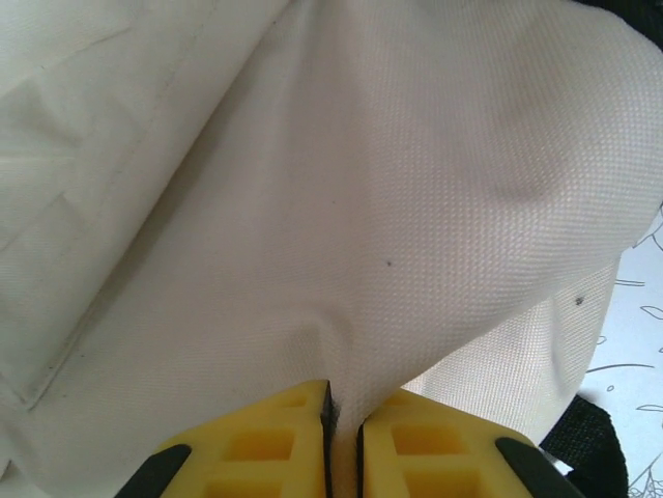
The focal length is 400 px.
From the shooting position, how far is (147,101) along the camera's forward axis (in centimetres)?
14.7

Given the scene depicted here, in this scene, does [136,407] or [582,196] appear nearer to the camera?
[582,196]

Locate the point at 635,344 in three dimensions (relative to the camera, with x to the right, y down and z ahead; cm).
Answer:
(12.1, 3.8, 16.1)

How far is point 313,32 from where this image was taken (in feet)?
0.432

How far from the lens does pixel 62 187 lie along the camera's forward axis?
0.526ft

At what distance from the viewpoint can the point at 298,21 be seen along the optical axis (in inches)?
5.38

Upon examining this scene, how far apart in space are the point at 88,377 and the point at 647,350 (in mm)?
227

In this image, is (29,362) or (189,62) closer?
(189,62)

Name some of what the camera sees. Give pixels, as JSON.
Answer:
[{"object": "beige backpack", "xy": [363, 208]}]

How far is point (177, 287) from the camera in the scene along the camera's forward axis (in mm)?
154

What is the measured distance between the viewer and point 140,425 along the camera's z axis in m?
0.150

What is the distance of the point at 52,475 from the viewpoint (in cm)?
16.6

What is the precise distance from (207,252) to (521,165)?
0.113 meters

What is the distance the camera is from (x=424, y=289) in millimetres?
72

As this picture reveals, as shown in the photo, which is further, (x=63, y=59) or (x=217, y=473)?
(x=63, y=59)

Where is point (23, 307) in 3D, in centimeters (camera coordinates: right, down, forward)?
(-12.5, 2.3, 16.0)

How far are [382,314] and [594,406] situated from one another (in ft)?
0.462

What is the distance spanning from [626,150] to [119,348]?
0.571 feet
